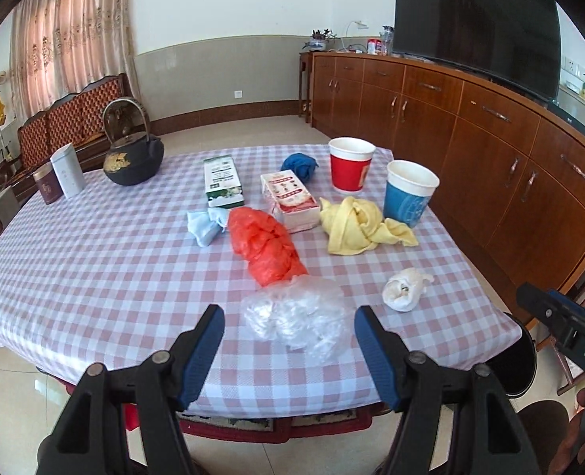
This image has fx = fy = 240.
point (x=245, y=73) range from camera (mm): 2078
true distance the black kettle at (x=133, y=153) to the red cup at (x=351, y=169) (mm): 407
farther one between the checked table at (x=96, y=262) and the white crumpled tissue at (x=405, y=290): checked table
